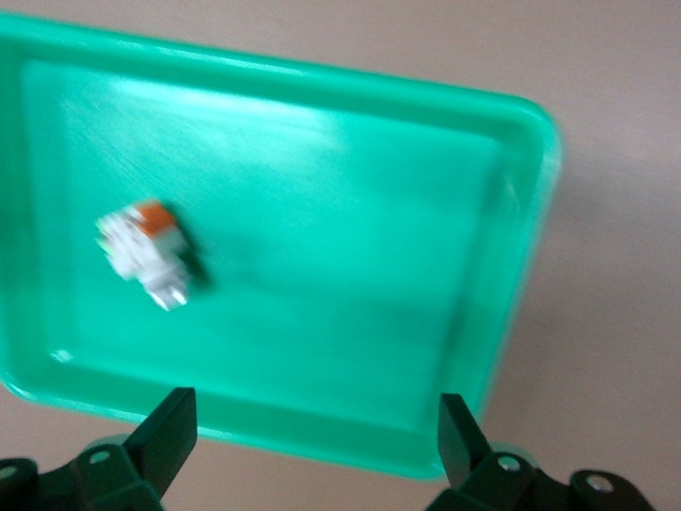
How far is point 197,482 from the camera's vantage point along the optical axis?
338mm

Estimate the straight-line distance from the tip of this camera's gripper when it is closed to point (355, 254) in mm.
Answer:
123

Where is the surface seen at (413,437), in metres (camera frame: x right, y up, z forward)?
(0.051, -0.129, 0.300)

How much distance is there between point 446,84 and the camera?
0.694 ft

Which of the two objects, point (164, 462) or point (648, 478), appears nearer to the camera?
point (164, 462)

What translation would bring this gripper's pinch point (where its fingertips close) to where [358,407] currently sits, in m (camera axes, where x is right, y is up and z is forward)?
(0.021, -0.046, 0.138)

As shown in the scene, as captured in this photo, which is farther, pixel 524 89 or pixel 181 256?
pixel 181 256

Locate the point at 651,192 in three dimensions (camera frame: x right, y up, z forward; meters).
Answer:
(0.182, 0.040, 0.242)

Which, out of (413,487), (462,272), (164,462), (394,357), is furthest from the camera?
(413,487)

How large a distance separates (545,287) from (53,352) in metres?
0.356

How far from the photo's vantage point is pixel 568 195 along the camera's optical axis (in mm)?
246

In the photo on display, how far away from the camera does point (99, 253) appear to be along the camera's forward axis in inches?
11.07

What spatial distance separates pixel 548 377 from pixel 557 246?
0.311 ft

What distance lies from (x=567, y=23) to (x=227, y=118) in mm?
196

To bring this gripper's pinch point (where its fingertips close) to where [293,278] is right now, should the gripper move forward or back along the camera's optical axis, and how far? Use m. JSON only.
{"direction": "forward", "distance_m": 0.111}

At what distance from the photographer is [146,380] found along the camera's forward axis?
1.015 ft

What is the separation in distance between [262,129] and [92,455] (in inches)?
7.58

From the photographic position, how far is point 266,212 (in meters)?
0.262

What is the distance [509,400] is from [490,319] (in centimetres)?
8.0

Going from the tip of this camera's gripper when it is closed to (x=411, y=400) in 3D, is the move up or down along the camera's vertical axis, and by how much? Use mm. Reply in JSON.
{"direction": "down", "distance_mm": 39}

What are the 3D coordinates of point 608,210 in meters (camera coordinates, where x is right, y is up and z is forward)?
(0.160, 0.030, 0.247)

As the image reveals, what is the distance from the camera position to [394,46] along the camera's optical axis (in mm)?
229

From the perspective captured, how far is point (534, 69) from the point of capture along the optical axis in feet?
0.744

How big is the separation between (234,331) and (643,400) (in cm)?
29.0

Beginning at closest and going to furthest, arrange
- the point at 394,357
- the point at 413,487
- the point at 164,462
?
the point at 164,462
the point at 394,357
the point at 413,487

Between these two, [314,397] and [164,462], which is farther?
[314,397]

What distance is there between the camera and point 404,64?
23.1cm
